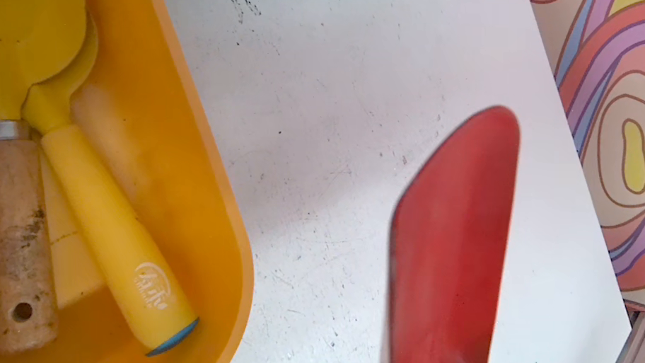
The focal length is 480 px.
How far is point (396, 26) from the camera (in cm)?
41.4
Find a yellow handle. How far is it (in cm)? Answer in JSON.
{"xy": [130, 261], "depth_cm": 20.2}
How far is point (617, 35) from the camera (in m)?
0.607
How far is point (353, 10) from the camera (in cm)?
38.2
